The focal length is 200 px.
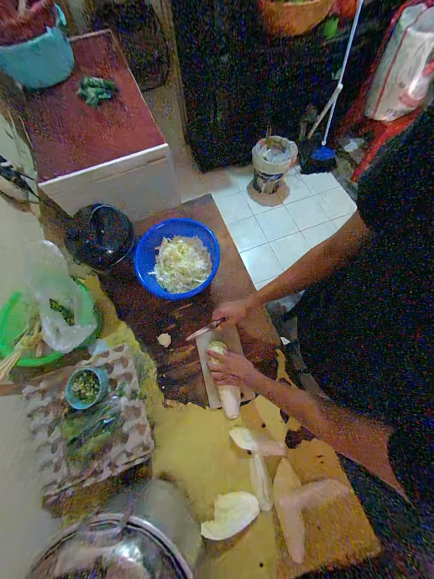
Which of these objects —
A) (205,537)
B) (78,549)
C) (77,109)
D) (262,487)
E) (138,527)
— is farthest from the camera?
(77,109)

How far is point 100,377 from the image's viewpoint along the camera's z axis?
1.820ft

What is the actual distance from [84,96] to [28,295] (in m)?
0.649

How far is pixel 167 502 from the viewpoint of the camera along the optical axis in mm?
520

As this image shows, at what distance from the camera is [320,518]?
1.682 feet

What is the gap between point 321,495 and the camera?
530 millimetres

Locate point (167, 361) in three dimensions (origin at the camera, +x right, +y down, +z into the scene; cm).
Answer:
(-17.1, 24.6, 67.8)

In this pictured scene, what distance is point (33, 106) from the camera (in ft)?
2.156

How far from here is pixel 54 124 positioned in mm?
721

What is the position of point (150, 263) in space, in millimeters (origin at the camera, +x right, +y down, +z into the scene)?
(-234, -91, 693)

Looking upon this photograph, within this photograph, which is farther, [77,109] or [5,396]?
[77,109]

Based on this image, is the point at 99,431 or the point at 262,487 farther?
the point at 262,487

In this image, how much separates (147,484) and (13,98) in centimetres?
129.9

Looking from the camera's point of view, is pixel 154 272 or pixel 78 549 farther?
pixel 154 272

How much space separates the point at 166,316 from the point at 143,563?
532 millimetres

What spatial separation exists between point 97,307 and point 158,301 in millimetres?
191

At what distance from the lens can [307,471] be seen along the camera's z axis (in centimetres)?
55.1

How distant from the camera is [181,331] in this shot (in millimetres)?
710

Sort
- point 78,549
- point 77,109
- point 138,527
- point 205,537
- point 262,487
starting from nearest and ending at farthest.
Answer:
point 78,549
point 138,527
point 205,537
point 262,487
point 77,109

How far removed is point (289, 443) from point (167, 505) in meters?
0.365

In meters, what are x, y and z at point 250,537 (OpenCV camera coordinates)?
(0.084, 0.627, 0.499)

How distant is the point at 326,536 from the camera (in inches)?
19.49

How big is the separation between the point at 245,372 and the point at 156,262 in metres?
0.476
